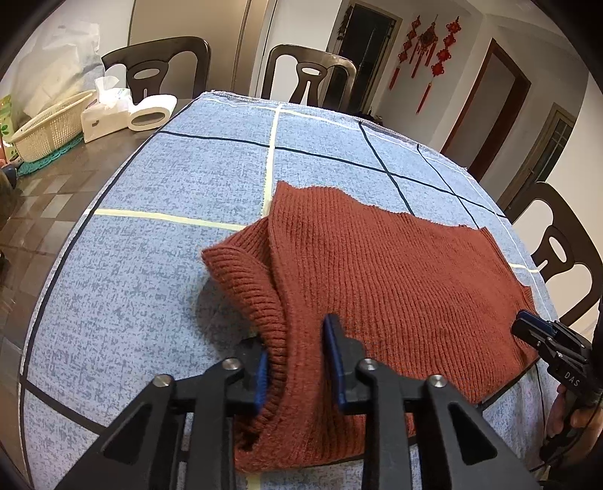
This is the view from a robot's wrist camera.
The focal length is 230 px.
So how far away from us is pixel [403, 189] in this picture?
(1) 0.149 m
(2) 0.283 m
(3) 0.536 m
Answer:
2
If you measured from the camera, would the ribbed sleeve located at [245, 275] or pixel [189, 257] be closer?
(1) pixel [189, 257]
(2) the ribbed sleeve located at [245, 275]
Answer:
2
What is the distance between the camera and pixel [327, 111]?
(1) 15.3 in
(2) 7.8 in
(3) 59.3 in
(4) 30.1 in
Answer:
1
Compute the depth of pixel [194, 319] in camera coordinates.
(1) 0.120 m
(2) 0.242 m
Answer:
1
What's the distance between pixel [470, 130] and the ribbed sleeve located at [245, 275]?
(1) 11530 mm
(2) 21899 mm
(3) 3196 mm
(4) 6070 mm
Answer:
3
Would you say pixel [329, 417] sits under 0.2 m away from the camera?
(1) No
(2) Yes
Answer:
2
